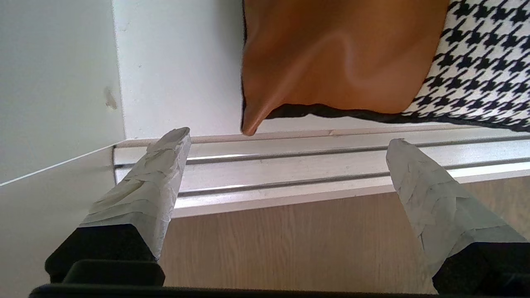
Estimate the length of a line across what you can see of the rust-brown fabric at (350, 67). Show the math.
Actual span ≈ 19.2 cm
Edges: (242, 67), (429, 67)
Span in the image = 429 − 242 = 187 px
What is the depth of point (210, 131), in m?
0.337
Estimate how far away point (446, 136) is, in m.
0.438
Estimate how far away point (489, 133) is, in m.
0.462
